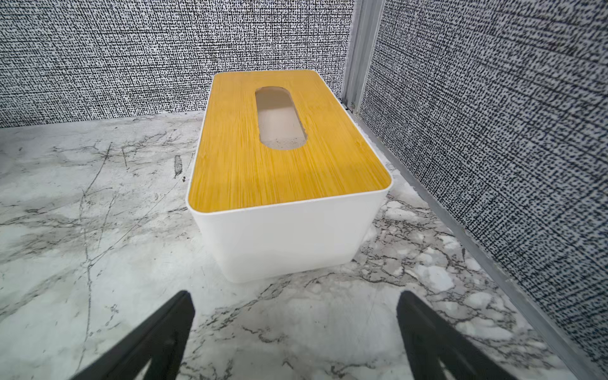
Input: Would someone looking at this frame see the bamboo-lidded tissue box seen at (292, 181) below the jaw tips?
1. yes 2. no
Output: 2
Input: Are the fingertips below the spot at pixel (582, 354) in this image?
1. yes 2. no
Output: 2
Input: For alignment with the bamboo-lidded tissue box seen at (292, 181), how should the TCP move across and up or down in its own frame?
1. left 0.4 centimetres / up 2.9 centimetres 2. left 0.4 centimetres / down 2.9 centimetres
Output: 1
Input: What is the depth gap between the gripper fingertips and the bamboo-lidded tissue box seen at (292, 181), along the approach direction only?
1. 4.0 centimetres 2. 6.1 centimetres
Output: 2
